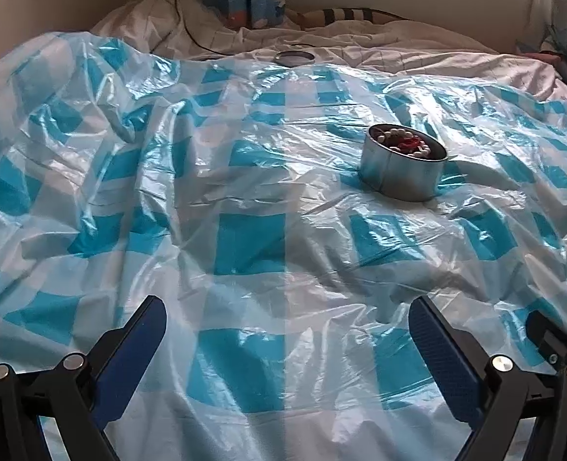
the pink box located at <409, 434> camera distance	pink box not visible
blue-and-white checked plastic sheet pixel	<238, 238>
camera proximity the spot at <206, 353> vs the spot at <190, 145>	the spot at <206, 353>
